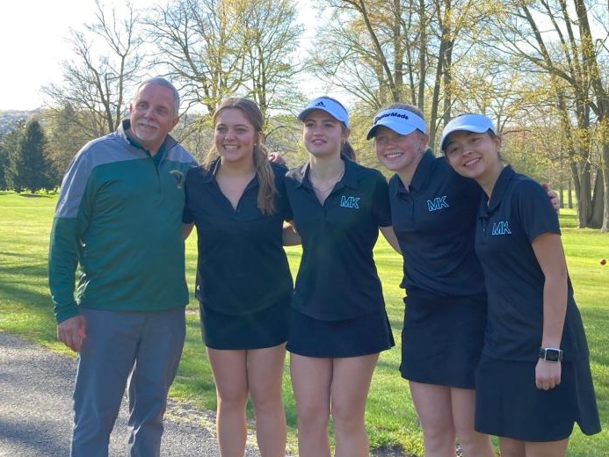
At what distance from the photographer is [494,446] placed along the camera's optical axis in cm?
535

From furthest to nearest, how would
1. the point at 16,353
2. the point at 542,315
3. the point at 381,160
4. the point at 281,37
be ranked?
the point at 281,37 → the point at 16,353 → the point at 381,160 → the point at 542,315

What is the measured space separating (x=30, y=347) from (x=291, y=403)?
3.45m

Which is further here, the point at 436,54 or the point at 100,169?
the point at 436,54

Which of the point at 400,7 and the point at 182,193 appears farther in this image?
the point at 400,7

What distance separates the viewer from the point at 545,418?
3112mm

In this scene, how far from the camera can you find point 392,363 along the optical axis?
8300mm

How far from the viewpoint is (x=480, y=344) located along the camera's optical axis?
11.3 feet

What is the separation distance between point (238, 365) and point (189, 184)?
3.50 ft

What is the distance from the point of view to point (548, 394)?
3119 millimetres

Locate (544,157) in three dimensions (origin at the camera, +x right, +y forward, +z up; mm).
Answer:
(13182, 39186, 3889)

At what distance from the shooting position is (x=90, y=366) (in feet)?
12.6

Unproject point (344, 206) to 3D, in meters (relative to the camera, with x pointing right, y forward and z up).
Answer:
(0.21, 3.75, 0.11)

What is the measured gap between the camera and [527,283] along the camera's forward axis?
125 inches

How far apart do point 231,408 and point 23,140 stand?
250 feet

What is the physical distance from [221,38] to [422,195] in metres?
42.0

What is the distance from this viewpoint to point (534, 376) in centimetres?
313

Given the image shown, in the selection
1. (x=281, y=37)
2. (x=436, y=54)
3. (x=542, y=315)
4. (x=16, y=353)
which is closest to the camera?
(x=542, y=315)

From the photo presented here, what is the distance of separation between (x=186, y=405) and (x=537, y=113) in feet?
105

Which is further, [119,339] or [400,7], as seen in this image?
[400,7]

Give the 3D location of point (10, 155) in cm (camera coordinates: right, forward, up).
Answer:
(-3109, 7637, 769)

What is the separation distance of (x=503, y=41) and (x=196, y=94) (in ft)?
60.4

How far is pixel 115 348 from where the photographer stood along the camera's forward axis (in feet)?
12.7
